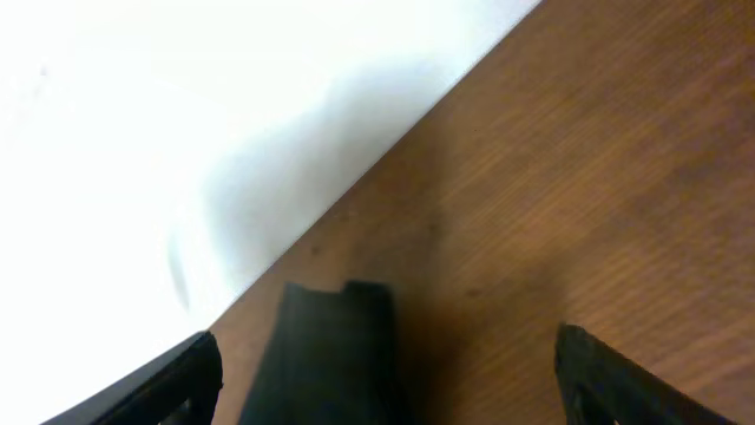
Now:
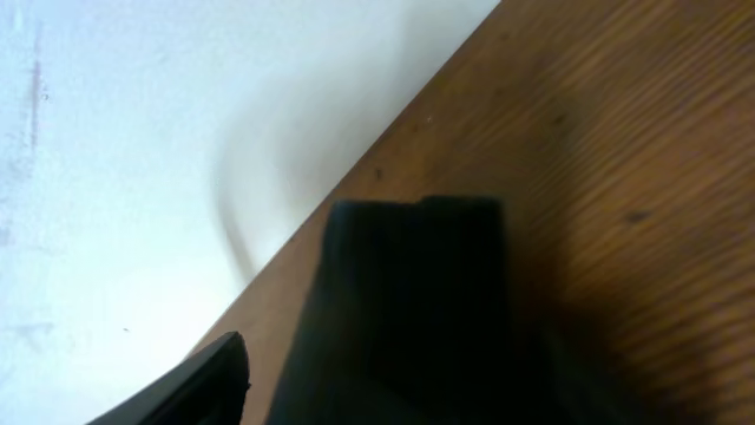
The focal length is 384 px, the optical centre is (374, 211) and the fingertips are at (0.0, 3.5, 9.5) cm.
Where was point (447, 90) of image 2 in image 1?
[364, 195]
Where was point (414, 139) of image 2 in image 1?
[342, 227]
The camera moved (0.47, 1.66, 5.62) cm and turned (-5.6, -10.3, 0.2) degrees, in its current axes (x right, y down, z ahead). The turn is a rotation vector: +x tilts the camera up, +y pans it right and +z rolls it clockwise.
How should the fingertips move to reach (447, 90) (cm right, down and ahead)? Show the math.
Match in image 1: (364, 195)
Lens distortion: small
Corrected for the turn = (364, 195) rotated by (5.6, 10.3, -0.2) degrees = (434, 157)
Disparity in y = 157 - 90 = 67 px
Pixels from centre = 157 - 211 = -54 px
Depth = (focal length * move down - pixels from centre * move ahead) / disparity = (384 * 1.66 - (-54) * 5.62) / 67 = (637.44 - (-303.48)) / 67 = 940.92 / 67 = 14.0 cm
Right of the camera = (x - centre x) * depth / focal length = (447 - 374) * 14.0 / 384 = 2.7 cm
Down from the camera = (y - centre y) * depth / focal length = (90 - 211) * 14.0 / 384 = -4.4 cm
From the fingertips = (right, down, depth) - fingertips = (2.7, -4.4, 14.0) - (0.0, 3.5, 9.5) = (2.7, -7.9, 4.5) cm
Between the fingers? no
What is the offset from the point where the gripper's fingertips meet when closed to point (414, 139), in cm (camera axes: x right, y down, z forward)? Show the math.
Match in image 1: (342, 227)
Lens distortion: small
Corrected for the turn = (342, 227) rotated by (5.6, 10.3, -0.2) degrees = (411, 189)
Disparity in y = 189 - 139 = 50 px
Pixels from centre = 189 - 211 = -22 px
Depth = (focal length * move down - pixels from centre * move ahead) / disparity = (384 * 1.66 - (-22) * 5.62) / 50 = (637.44 - (-123.64)) / 50 = 761.08 / 50 = 15.2 cm
Right of the camera = (x - centre x) * depth / focal length = (414 - 374) * 15.2 / 384 = 1.6 cm
Down from the camera = (y - centre y) * depth / focal length = (139 - 211) * 15.2 / 384 = -2.8 cm
From the fingertips = (right, down, depth) - fingertips = (1.6, -2.8, 15.2) - (0.0, 3.5, 9.5) = (1.6, -6.3, 5.7) cm
Between the fingers? no
